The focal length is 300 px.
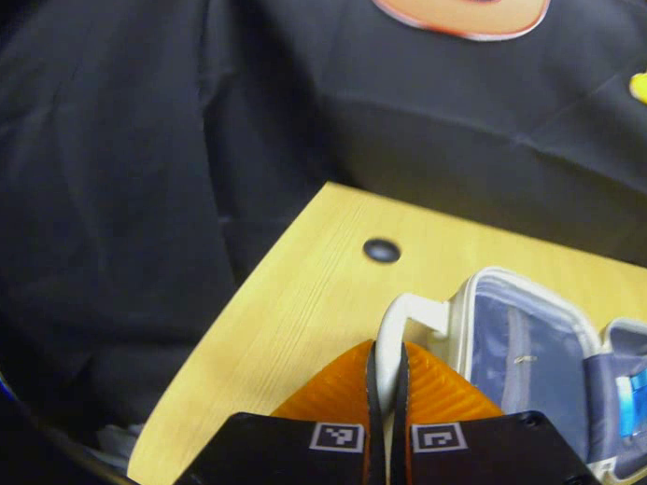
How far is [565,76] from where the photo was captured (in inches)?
9.49

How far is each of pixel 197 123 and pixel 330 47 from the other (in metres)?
0.229

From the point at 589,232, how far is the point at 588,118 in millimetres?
242

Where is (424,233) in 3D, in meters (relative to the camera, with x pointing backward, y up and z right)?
(-0.417, 0.014, 0.147)

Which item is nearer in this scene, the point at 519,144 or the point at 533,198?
the point at 519,144

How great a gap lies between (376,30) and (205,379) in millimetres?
499

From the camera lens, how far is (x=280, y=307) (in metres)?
0.302

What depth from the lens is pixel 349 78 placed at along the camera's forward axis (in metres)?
0.359

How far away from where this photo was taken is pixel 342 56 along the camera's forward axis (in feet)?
1.105

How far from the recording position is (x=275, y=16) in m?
0.295

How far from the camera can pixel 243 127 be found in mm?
437

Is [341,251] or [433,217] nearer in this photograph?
[341,251]

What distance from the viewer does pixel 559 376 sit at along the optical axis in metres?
0.182

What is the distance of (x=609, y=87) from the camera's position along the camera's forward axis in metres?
0.212

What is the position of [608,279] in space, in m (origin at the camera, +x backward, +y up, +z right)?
(-0.343, -0.094, 0.495)

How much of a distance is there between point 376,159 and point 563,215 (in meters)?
0.339
